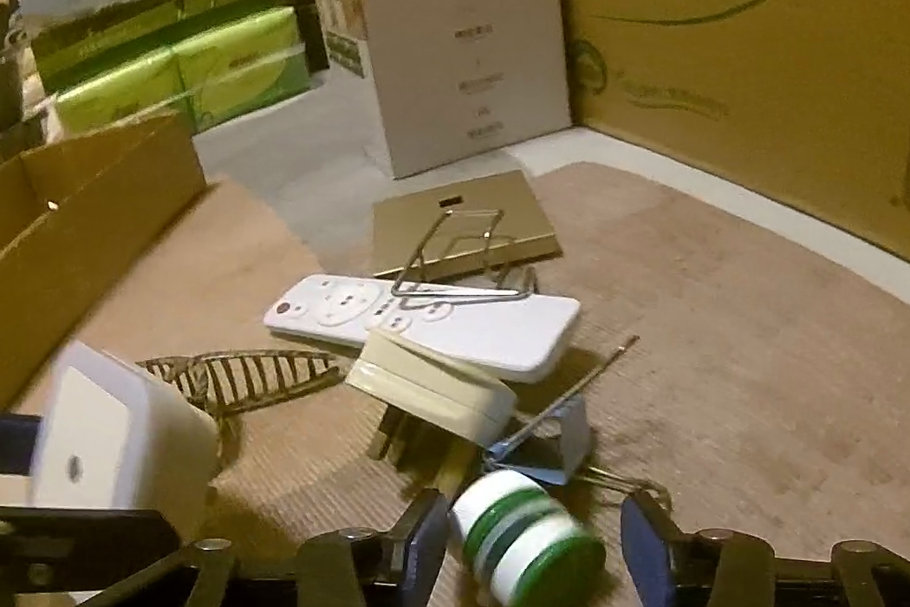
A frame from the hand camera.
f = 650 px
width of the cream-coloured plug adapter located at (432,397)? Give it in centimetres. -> approx. 1.9 cm
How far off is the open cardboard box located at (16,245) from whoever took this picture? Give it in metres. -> approx. 0.260 m
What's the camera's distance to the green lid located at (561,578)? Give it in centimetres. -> approx. 14.5 cm
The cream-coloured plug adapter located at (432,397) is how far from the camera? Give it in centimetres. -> approx. 18.8 cm
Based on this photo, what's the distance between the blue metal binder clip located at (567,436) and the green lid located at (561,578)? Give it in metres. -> approx. 0.052 m
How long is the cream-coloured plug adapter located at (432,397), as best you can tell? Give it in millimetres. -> approx. 50 mm
